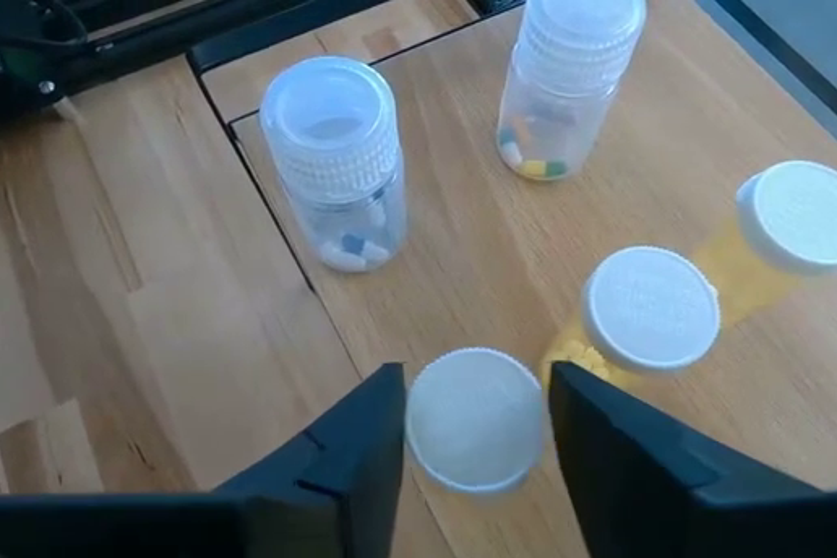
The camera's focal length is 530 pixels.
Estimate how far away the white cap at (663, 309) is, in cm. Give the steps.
True size ≈ 2.7 cm
Edge pixels: (583, 309), (717, 309)
Size in pixels = 717 - 583 = 134 px
Depth = focal length × true size / size in pixels = 530 × 2.7 / 134 = 10.7 cm
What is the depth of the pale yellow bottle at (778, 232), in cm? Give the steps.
True size ≈ 2.5 cm
Edge pixels: (750, 179), (803, 280)
Size in pixels = √((803 - 750)² + (280 - 179)²) = 114 px
Depth = focal length × true size / size in pixels = 530 × 2.5 / 114 = 11.6 cm
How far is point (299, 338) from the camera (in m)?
0.314
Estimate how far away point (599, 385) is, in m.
0.092
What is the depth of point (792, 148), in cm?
19.4
